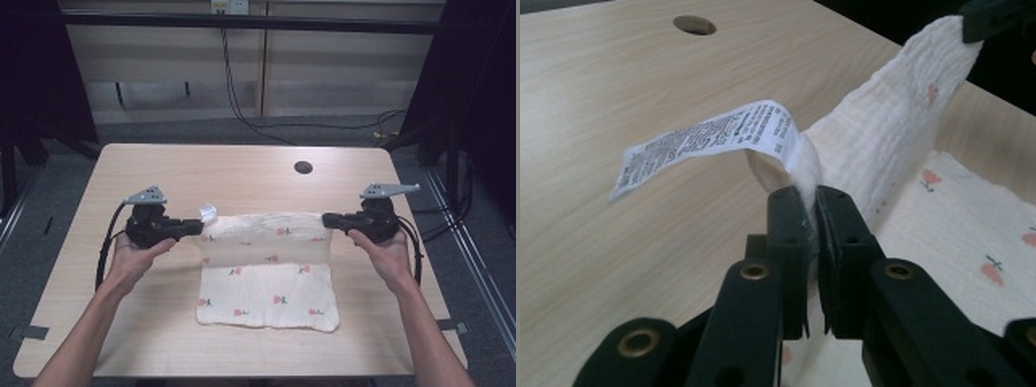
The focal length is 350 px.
<question>Report the depth value at the surface at (791,369).</question>
<answer>178 millimetres</answer>
<question>What's the camera depth reading for the surface at (575,369)?</question>
<answer>156 millimetres</answer>
<question>Tell me how far into the scene the surface at (965,170) sits, measured from the camera.</question>
<answer>342 millimetres</answer>
<question>Estimate the distance between the camera and the surface at (583,31).</question>
<answer>339 millimetres</answer>
<question>Say the depth of the surface at (1023,118).</question>
<answer>458 millimetres</answer>
<question>I'd like the distance from the camera to the surface at (793,206).</question>
<answer>90 millimetres</answer>
<question>I want to know how far the surface at (798,20) is from the camera.</question>
<answer>493 millimetres</answer>
